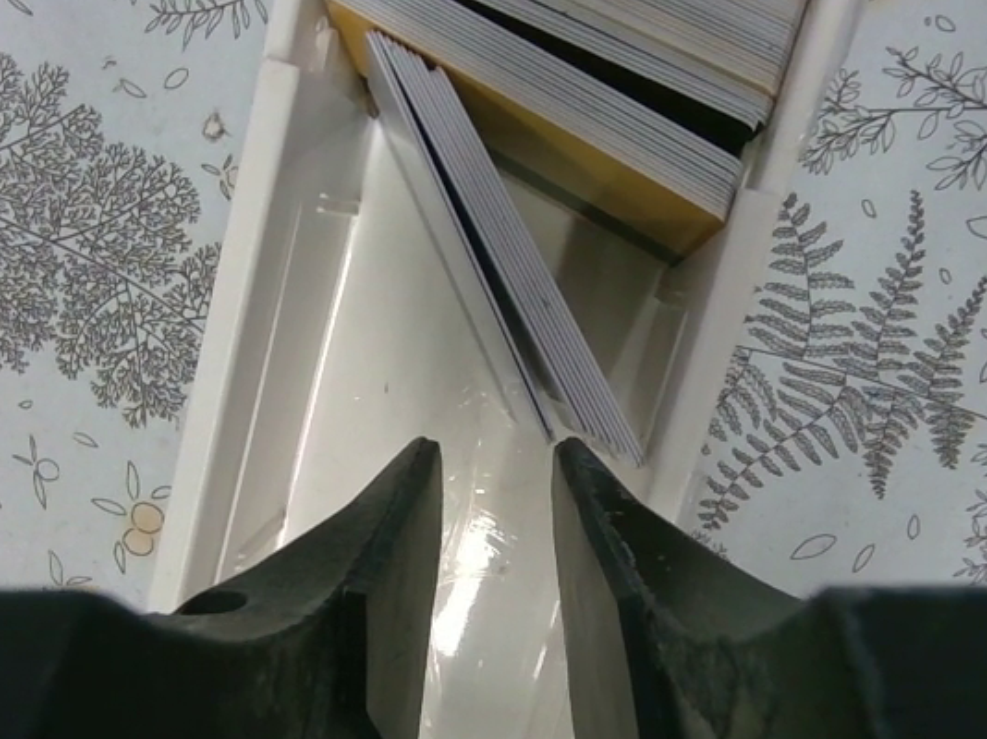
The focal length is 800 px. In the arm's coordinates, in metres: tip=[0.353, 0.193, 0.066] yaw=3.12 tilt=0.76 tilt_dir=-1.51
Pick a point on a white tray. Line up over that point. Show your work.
White tray: at (342, 368)
Going straight down, the gripper lands at: (516, 400)
Gap right in the image ≈ -0.045 m
Gap up in the image ≈ 0.008 m
Image right, in the arm's axes = (cos(yaw), sin(yaw)) = (cos(3.12), sin(3.12)) = (-1.000, 0.022)
Image up, in the arm's axes = (-sin(yaw), cos(yaw)) = (-0.022, -1.000)
Move = gap right × image right + gap up × image up = -0.045 × (-1.000, 0.022) + 0.008 × (-0.022, -1.000) = (0.045, -0.009) m
New position = tip + move = (0.353, 0.193) + (0.045, -0.009) = (0.398, 0.184) m
Distance to move = √(0.045² + (-0.009)²) = 0.046 m
Lined up to begin with (within 0.02 m)? 0.046 ≥ 0.02, so no
